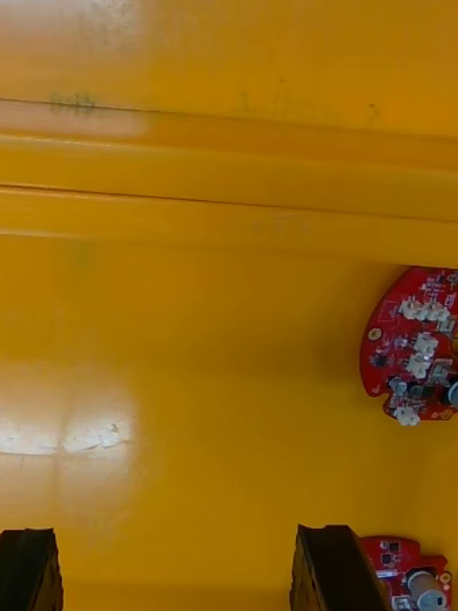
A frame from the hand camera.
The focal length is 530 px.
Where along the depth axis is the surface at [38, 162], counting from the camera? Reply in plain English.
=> 15.0cm, roughly.
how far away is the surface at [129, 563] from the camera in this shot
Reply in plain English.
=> It's about 30.7cm away.
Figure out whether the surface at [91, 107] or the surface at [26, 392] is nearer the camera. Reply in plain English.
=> The surface at [91, 107] is the nearer one.
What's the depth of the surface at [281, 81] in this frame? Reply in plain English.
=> Roughly 20.9cm.
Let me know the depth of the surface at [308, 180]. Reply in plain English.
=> 16.0cm from the camera.
